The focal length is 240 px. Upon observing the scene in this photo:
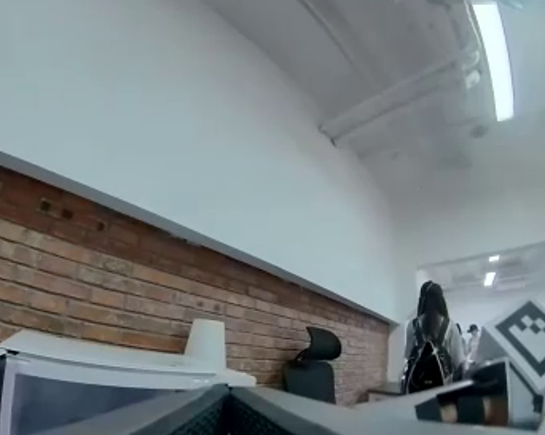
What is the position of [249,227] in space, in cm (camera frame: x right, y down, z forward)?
(-10.0, 4.0, 105.9)

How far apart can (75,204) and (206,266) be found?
22.28 inches

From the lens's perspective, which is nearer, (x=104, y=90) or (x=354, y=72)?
(x=104, y=90)

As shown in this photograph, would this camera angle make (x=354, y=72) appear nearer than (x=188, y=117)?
No

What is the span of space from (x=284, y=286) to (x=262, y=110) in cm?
106.2

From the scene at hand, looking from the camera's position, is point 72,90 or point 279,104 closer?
point 72,90

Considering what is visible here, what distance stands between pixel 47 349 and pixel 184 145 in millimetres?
851

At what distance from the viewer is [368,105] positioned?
1.912 meters

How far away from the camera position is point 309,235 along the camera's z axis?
1439 mm

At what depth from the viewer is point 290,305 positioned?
1334 mm

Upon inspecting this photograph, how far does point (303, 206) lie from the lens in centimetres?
147.7

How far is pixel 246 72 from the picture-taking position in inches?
59.90

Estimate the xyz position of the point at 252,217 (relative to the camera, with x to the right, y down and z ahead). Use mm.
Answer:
(-88, -1, 1094)

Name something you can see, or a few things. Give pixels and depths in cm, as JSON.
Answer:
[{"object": "microwave", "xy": [107, 380], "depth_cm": 23.7}]

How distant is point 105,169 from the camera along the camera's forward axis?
64.3cm

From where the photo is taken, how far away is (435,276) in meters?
2.896

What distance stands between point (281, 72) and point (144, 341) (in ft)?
7.095

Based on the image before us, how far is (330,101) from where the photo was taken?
7.587 feet
